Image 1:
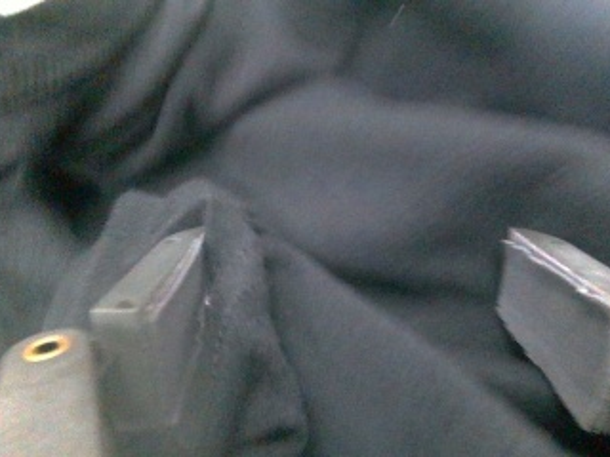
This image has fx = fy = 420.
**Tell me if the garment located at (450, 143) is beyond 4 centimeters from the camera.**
Yes

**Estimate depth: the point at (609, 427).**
6.7 centimeters

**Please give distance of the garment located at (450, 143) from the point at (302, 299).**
4.9 centimeters

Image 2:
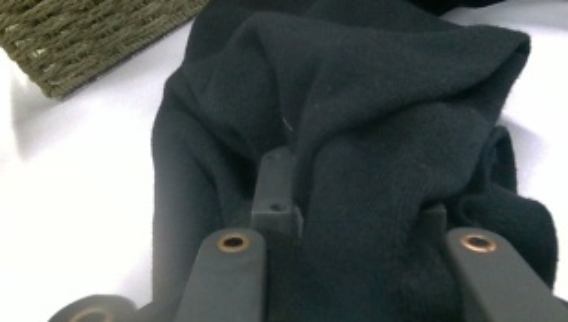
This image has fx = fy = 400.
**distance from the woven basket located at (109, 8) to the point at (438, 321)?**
28.3 centimeters

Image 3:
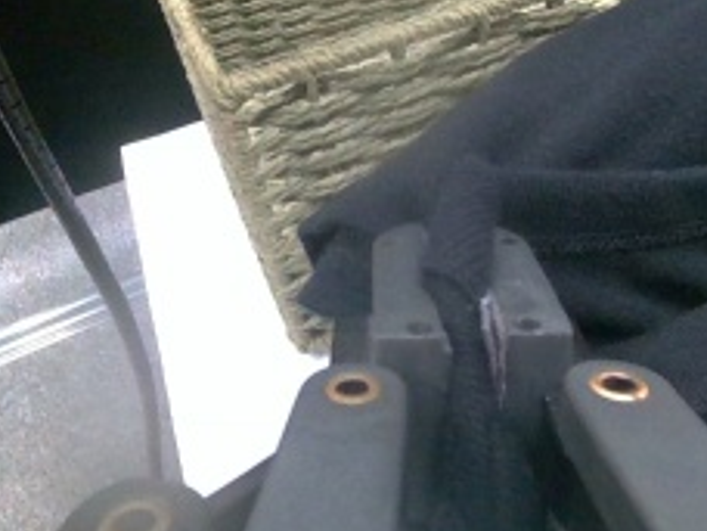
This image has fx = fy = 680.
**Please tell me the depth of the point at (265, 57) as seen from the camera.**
45.3 centimeters

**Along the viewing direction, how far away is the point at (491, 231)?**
11.0 centimeters

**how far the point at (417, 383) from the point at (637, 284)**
8.7 centimeters

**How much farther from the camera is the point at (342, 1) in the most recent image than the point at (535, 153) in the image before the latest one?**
30.8 centimeters

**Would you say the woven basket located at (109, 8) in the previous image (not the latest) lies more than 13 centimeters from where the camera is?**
Yes

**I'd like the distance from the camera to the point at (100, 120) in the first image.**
12.9 centimeters

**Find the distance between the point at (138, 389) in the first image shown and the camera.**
6.5 centimeters

